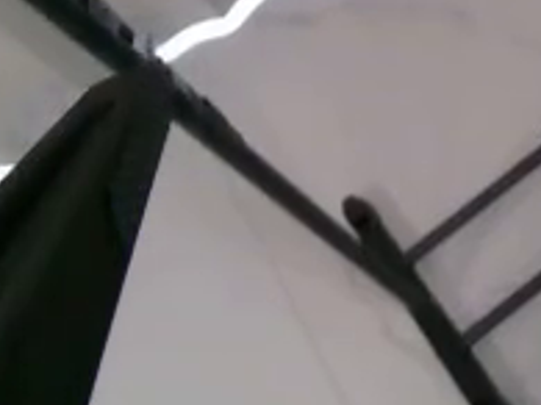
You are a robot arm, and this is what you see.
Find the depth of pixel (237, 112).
Maybe 1460 millimeters.
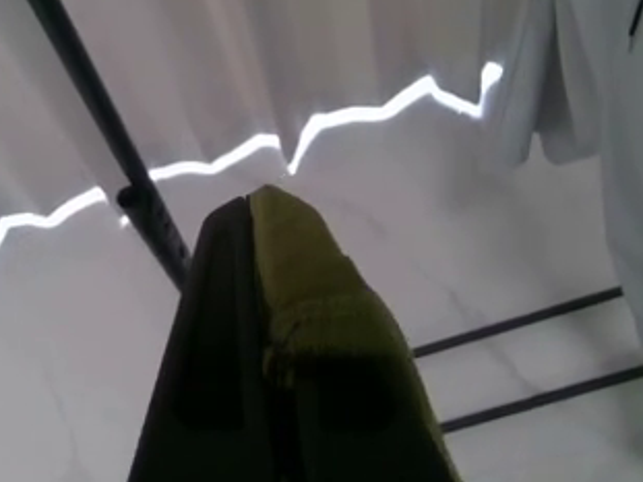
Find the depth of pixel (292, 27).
Maybe 1349 millimeters.
